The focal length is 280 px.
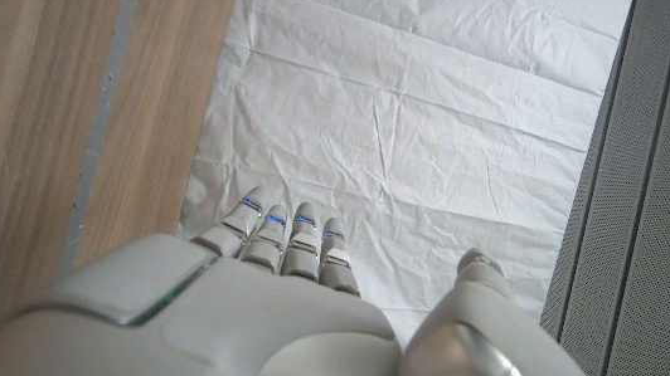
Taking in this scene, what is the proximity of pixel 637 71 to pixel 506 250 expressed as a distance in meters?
1.25

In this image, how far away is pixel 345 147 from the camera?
1.793ft

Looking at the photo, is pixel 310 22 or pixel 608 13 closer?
pixel 310 22

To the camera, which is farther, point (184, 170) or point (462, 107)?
point (462, 107)

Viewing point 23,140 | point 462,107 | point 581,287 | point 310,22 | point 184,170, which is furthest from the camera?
point 581,287

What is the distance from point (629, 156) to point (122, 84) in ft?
5.60

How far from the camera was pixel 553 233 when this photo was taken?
25.12 inches

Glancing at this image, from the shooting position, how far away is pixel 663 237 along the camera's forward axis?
98.8 cm

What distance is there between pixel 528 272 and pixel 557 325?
3.173ft

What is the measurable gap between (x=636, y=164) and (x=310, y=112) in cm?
143.5

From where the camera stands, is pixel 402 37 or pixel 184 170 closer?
pixel 184 170

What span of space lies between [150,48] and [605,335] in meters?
1.66

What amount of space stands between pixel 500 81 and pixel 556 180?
25.4 centimetres

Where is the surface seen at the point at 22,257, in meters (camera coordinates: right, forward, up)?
(-0.220, 0.203, -0.046)

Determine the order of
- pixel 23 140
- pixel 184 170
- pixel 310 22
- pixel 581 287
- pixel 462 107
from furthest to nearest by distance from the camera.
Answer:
1. pixel 581 287
2. pixel 462 107
3. pixel 310 22
4. pixel 184 170
5. pixel 23 140

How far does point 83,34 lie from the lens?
0.713 ft

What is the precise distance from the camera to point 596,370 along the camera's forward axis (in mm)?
1063

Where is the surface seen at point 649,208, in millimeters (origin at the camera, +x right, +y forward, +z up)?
(1240, 1048, -74)

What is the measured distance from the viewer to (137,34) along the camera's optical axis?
10.93 inches

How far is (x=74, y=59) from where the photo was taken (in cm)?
21.4

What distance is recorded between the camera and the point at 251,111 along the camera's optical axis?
1.711ft

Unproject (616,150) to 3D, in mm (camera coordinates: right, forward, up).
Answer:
(1259, 1210, 155)

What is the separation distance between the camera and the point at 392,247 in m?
0.56
